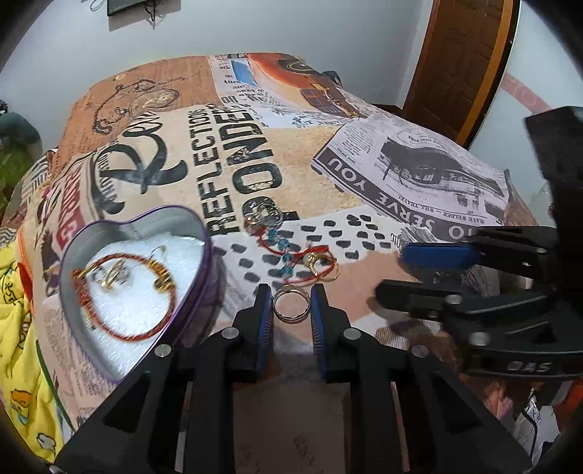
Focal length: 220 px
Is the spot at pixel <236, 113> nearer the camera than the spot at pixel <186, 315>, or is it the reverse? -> the spot at pixel <186, 315>
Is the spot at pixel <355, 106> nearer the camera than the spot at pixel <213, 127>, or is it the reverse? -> the spot at pixel <213, 127>
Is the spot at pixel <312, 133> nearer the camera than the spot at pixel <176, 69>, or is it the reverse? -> the spot at pixel <312, 133>
